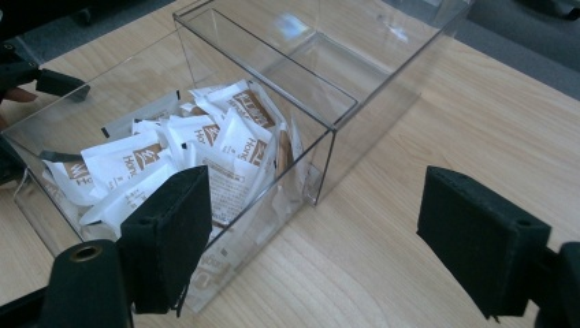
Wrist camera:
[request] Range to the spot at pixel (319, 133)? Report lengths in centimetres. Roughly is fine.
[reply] 18cm
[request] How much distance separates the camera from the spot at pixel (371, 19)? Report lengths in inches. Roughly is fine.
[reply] 13in
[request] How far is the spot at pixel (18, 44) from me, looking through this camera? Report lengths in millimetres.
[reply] 1086mm
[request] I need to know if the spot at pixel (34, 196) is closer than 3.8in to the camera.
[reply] no
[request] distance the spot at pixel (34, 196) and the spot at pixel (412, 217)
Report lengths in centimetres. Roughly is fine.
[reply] 27cm
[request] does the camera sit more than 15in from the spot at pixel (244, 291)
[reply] no
